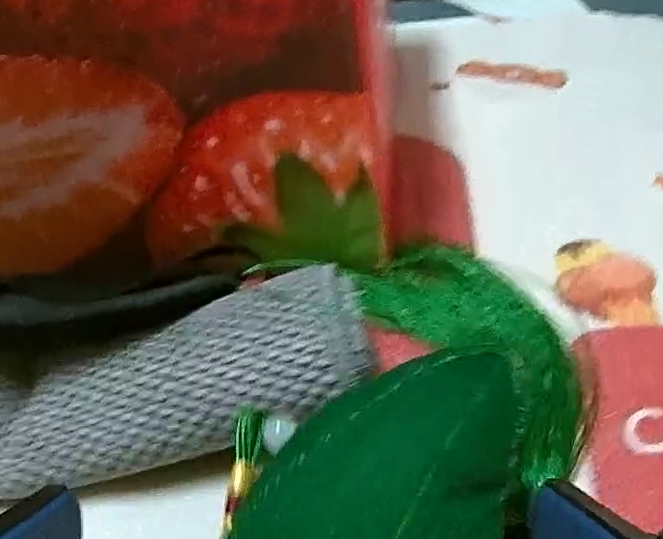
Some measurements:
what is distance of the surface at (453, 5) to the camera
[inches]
20.0 inches

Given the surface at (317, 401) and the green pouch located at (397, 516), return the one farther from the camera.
The surface at (317, 401)

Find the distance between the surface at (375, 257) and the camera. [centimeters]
24.7 centimeters

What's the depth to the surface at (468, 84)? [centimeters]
37.1 centimeters

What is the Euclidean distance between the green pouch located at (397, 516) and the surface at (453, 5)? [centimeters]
46.5 centimeters

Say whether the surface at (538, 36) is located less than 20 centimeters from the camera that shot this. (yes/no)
No

